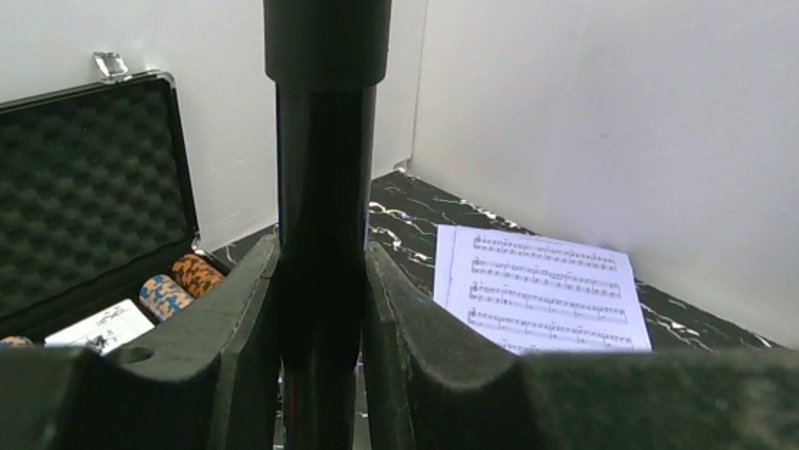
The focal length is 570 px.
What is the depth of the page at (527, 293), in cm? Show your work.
True span ~ 22.6 cm
Opposite edges: (436, 285), (638, 304)
Apparent span = sqrt((638 - 436)**2 + (304 - 285)**2) = 203 px
Depth = focal length * true span / apparent span = 570 * 22.6 / 203 = 63.5 cm
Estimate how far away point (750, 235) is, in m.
0.59
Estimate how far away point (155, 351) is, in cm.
7.4
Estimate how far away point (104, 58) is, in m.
0.54
